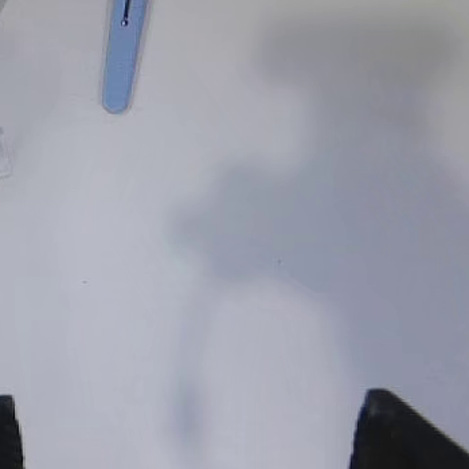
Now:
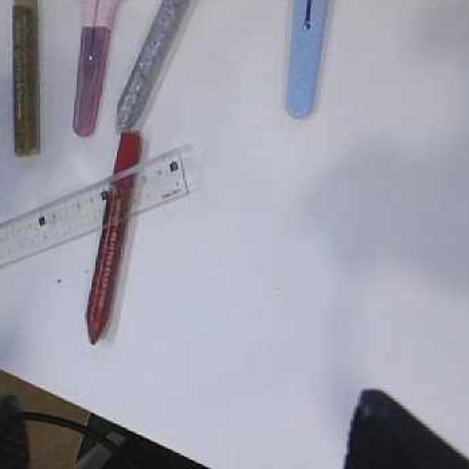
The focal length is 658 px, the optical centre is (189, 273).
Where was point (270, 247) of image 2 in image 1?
[79, 240]
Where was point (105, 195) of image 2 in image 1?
out of view
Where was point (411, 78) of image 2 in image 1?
[220, 86]
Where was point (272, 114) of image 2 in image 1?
[86, 106]
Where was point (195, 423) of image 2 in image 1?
out of view
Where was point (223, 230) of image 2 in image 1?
[32, 220]
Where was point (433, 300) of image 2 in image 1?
[229, 299]
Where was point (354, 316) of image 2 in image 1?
[156, 312]
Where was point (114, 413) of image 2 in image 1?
out of view
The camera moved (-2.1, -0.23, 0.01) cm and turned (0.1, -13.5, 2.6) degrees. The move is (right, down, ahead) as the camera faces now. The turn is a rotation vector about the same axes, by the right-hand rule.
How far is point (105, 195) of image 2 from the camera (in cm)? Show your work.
Match in image 1: out of view, so can't triangulate
Depth ≈ 40.0 cm
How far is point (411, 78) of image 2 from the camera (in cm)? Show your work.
Match in image 1: (220, 86)
Lens distortion: small
Corrected for the turn = (220, 86) rotated by (-0.1, 13.5, -2.6) degrees = (371, 75)
Shift in x = 371 - 411 = -40 px
Pixels from centre = 371 - 189 = 182 px
Depth = (focal length * move right - pixels from centre * move ahead) / shift = (658 * (-2.1) - 182 * 0.01) / (-40) = (-1381.8 - 1.82) / (-40) = -1383.62 / (-40) = 34.6 cm
